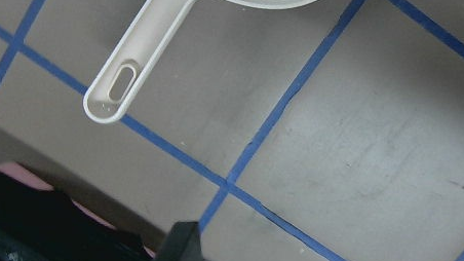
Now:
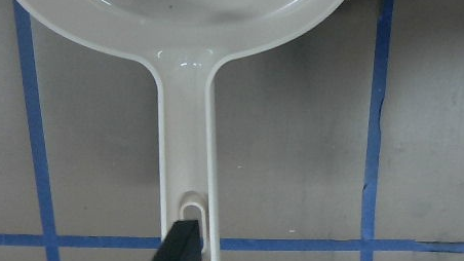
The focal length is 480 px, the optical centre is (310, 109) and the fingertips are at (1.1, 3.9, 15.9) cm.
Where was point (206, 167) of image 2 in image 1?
[153, 52]
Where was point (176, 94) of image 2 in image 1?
out of view
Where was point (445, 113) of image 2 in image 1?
[330, 127]
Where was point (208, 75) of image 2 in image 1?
out of view
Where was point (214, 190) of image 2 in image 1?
[148, 70]
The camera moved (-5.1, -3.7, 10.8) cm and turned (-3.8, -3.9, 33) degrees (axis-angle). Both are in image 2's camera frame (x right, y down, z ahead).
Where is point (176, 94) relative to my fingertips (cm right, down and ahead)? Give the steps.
Same point in image 1: out of view, so can't triangulate
Depth ≈ 26.2 cm
Right of the camera = (x - centre x) × depth / focal length = (176 - 310) × 26.2 / 480 = -7.3 cm
Down from the camera = (y - centre y) × depth / focal length = (94 - 109) × 26.2 / 480 = -0.8 cm
Offset = (right, down, depth) - fingertips = (-7.3, -0.8, 26.2) - (1.1, 3.9, 15.9) = (-8.4, -4.7, 10.3) cm
Between the fingers? no
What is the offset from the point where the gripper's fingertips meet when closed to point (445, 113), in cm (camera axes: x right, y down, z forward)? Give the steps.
Same point in image 1: (330, 127)
Lens distortion: small
Corrected for the turn = (330, 127) rotated by (3.8, 3.9, -33) degrees = (359, 74)
Parallax in x = 359 - 445 = -86 px
Pixels from centre = 359 - 310 = 49 px
Depth = (focal length × move right - pixels from centre × move ahead) / parallax = (480 × (-5.1) - 49 × 10.8) / (-86) = (-2448 - 529.2) / (-86) = -2977.2 / (-86) = 34.6 cm
Right of the camera = (x - centre x) × depth / focal length = (445 - 310) × 34.6 / 480 = 9.7 cm
Down from the camera = (y - centre y) × depth / focal length = (113 - 109) × 34.6 / 480 = 0.3 cm
Offset = (right, down, depth) - fingertips = (9.7, 0.3, 34.6) - (1.1, 3.9, 15.9) = (8.6, -3.6, 18.7) cm
Between the fingers? no
